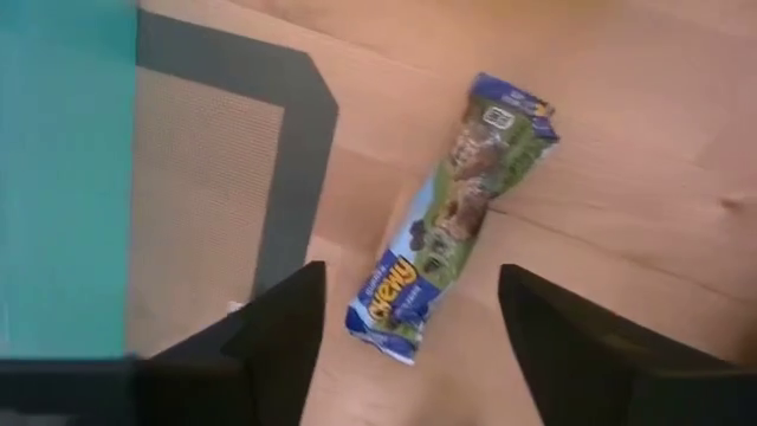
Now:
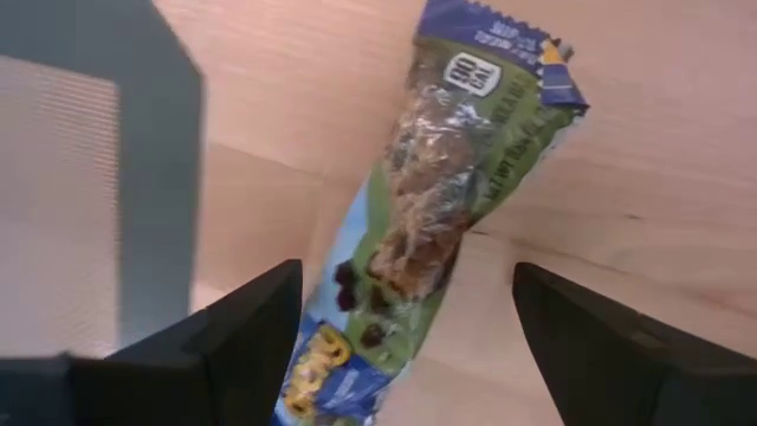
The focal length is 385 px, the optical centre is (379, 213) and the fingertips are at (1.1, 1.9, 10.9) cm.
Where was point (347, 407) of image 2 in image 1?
[409, 314]
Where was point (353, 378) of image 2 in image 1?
[416, 291]
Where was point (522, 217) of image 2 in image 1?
[525, 200]
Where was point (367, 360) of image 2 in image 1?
[427, 280]
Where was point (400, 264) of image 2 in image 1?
[453, 220]
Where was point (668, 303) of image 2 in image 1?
[614, 264]
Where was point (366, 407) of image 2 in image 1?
[421, 314]
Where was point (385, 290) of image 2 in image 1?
[442, 236]
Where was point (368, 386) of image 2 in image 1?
[425, 297]
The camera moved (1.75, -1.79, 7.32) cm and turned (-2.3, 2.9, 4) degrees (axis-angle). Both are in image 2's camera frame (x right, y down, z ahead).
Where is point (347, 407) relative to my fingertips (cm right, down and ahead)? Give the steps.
Same point in image 1: (409, 314)
Lens distortion: small
Corrected for the turn = (409, 314) rotated by (2.3, -2.9, -4) degrees = (396, 296)
Parallax in y = 296 - 407 = -111 px
Pixels from centre = 296 - 213 = 83 px
Depth = (focal length · move down - pixels from centre · move ahead) / parallax = (385 · (-1.79) - 83 · 7.32) / (-111) = (-689.15 - 607.56) / (-111) = -1296.71 / (-111) = 11.7 cm
Right of the camera = (x - centre x) · depth / focal length = (347 - 379) · 11.7 / 385 = -1.0 cm
Down from the camera = (y - centre y) · depth / focal length = (407 - 213) · 11.7 / 385 = 5.9 cm
Offset = (right, down, depth) - fingertips = (-1.0, 5.9, 11.7) - (1.1, 1.9, 10.9) = (-2.1, 4.0, 0.8) cm
Would the fingertips close on that exact spot? no
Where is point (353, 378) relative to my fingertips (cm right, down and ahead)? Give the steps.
Same point in image 1: (416, 291)
Lens distortion: small
Corrected for the turn = (416, 291) rotated by (2.3, -2.9, -4) degrees = (401, 273)
Parallax in y = 273 - 378 = -105 px
Pixels from centre = 273 - 213 = 60 px
Depth = (focal length · move down - pixels from centre · move ahead) / parallax = (385 · (-1.79) - 60 · 7.32) / (-105) = (-689.15 - 439.2) / (-105) = -1128.35 / (-105) = 10.7 cm
Right of the camera = (x - centre x) · depth / focal length = (353 - 379) · 10.7 / 385 = -0.7 cm
Down from the camera = (y - centre y) · depth / focal length = (378 - 213) · 10.7 / 385 = 4.6 cm
Offset = (right, down, depth) - fingertips = (-0.7, 4.6, 10.7) - (1.1, 1.9, 10.9) = (-1.8, 2.7, -0.2) cm
Would the fingertips close on that exact spot? no
